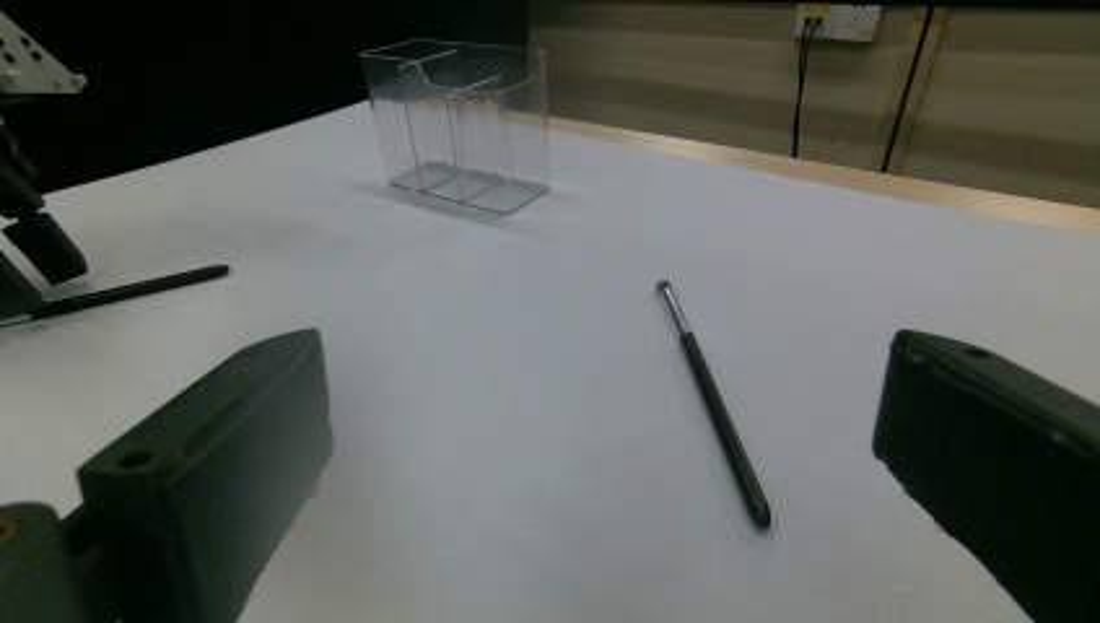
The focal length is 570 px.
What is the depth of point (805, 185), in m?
0.418
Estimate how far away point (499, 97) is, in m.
0.356
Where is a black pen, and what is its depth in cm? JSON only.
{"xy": [717, 408], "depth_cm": 22.8}
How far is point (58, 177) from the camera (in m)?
0.738
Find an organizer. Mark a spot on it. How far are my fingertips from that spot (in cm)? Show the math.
Where the fingertips would meet: at (593, 343), depth ~ 11.2 cm
Organizer: at (455, 92), depth ~ 36.7 cm
Ahead = object depth - fingertip depth = 36.7 - 11.2 = 25.5 cm
Right of the fingertips ~ -7.0 cm
Down from the fingertips ~ -14.9 cm
Straight-line distance = sqrt(ahead**2 + right**2 + down**2) = sqrt(25.5**2 + (-7.0)**2 + (-14.9)**2) = 30.4 cm
